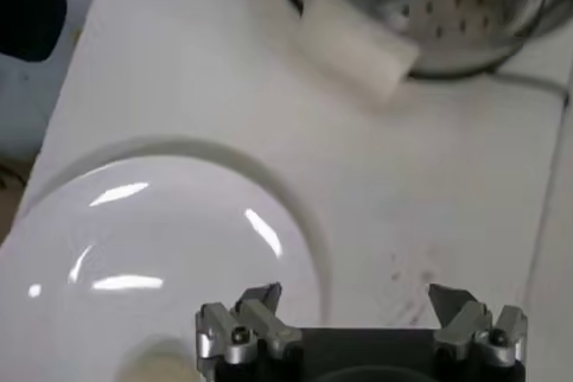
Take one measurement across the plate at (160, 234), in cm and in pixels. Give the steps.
Real size ≈ 18.3 cm
Edge pixels: (88, 173), (158, 341)
Apparent size = √((158 − 88)² + (341 − 173)²) = 182 px
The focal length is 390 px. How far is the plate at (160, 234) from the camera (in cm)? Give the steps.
Depth = focal length × real size ÷ apparent size = 390 × 18.3 ÷ 182 = 39.2 cm
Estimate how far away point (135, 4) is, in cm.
41.7
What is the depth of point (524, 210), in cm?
53.5
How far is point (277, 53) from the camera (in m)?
0.454
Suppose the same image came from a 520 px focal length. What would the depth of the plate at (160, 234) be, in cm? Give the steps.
Depth = focal length × real size ÷ apparent size = 520 × 18.3 ÷ 182 = 52.3 cm
